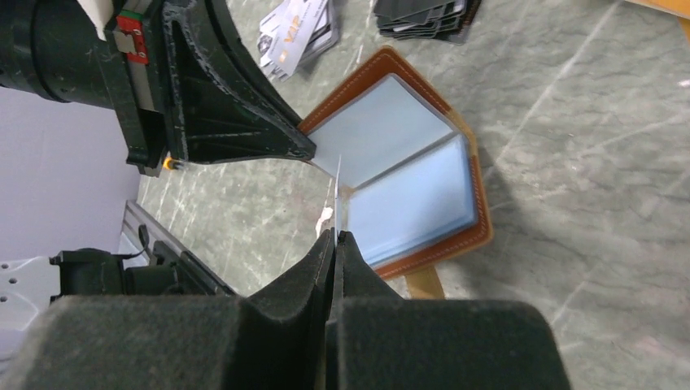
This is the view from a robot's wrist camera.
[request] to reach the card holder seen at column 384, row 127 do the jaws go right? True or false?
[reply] true
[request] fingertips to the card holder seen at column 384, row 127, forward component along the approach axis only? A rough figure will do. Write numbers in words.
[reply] nine centimetres
